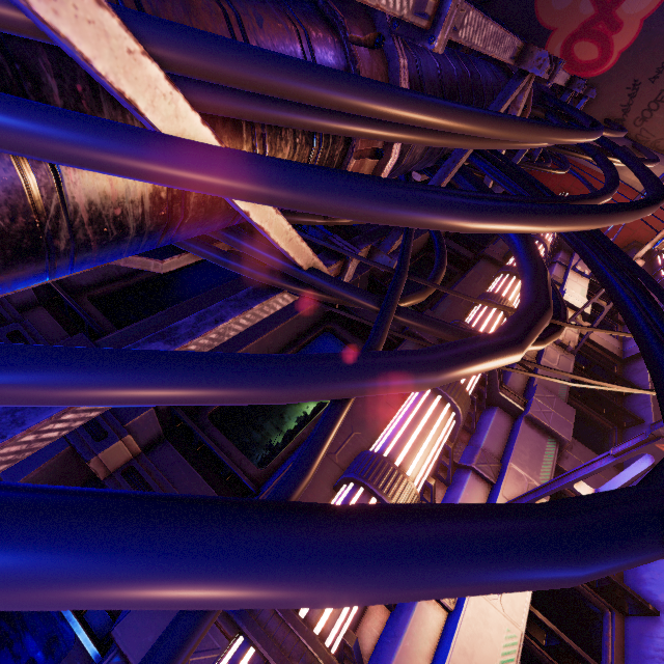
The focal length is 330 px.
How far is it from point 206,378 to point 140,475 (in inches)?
116

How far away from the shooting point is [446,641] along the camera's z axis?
3371mm

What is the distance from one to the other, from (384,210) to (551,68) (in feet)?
14.4

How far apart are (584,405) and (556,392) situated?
4.96 feet

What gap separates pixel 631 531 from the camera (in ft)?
3.06

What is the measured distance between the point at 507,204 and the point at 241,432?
14.9 ft

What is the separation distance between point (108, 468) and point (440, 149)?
4953 mm

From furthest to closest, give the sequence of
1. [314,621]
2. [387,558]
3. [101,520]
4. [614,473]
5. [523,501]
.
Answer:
[614,473]
[523,501]
[314,621]
[387,558]
[101,520]

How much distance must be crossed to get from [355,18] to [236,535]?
2.90 meters

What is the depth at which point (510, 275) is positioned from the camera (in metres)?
8.11

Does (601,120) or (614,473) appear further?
(601,120)

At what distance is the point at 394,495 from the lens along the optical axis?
3475 mm

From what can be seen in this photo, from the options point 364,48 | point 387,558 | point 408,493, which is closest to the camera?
point 387,558

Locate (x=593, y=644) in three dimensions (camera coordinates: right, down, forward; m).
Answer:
(3.37, 4.02, 4.27)

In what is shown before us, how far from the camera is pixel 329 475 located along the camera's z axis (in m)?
4.07

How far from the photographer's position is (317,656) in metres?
2.50

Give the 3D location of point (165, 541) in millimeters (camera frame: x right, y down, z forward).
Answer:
(-315, 396, 628)

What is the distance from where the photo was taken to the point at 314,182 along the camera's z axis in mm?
978

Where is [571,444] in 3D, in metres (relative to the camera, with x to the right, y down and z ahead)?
(4.43, 2.08, 6.15)

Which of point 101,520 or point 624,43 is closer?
point 101,520

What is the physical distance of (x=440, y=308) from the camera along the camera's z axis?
724 cm

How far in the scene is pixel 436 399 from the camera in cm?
464
